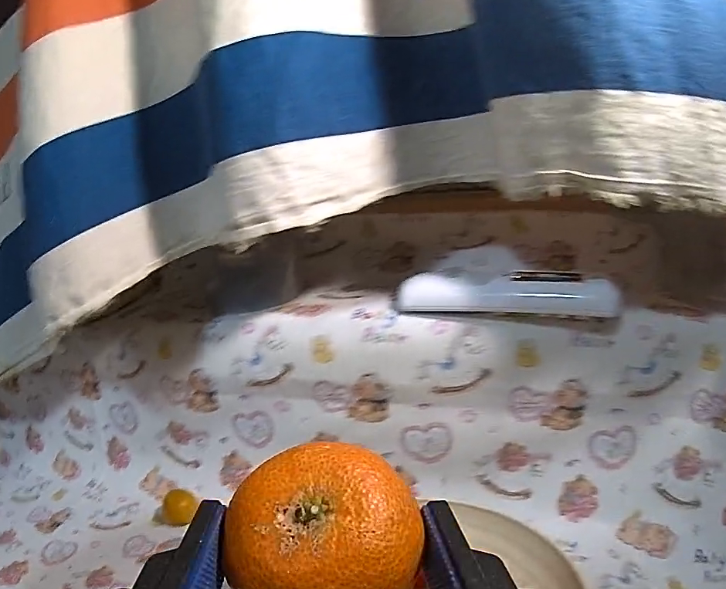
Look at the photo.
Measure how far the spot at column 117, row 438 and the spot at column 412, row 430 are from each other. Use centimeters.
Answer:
27.4 centimeters.
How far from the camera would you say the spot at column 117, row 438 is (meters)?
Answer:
0.382 meters.
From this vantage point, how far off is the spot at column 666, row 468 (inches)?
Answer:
10.3 inches.
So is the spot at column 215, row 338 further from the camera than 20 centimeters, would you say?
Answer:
Yes.
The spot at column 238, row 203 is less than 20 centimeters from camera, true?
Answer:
No.
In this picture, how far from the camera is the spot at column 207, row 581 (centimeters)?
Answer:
8.2 centimeters.
